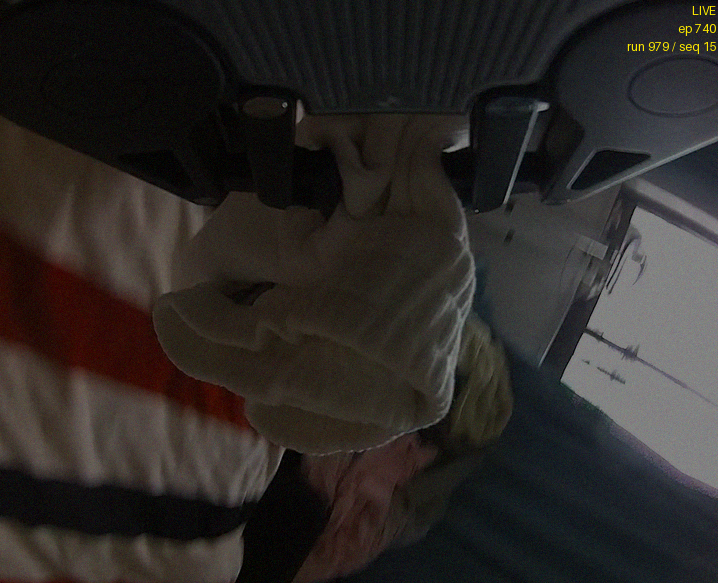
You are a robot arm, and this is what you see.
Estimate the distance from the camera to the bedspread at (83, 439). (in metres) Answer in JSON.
{"estimate_m": 0.33}
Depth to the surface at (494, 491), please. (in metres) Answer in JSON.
{"estimate_m": 1.34}
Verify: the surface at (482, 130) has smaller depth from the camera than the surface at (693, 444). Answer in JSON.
{"estimate": true}
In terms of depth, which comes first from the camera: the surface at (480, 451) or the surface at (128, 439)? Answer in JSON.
{"estimate": "surface at (128, 439)"}
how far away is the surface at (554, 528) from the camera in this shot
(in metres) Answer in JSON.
{"estimate_m": 1.21}
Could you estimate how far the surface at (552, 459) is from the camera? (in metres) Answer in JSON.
{"estimate_m": 1.30}
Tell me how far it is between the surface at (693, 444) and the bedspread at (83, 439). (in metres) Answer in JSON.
{"estimate_m": 1.97}
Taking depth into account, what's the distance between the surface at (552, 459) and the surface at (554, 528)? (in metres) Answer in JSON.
{"estimate_m": 0.26}
